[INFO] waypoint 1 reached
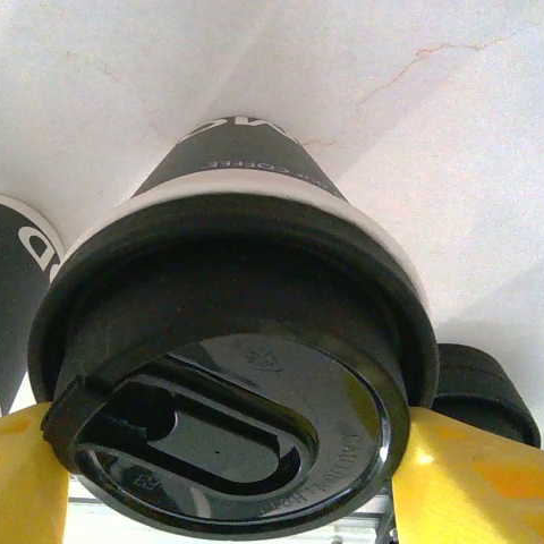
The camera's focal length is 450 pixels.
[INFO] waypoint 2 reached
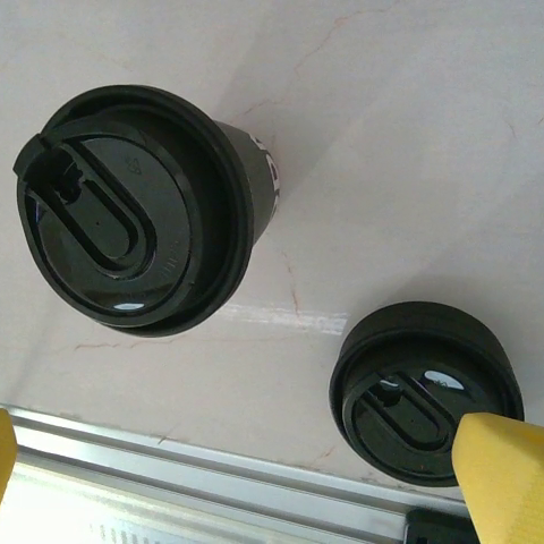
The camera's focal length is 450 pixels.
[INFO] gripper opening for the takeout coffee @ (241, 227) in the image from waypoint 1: 3.2 inches
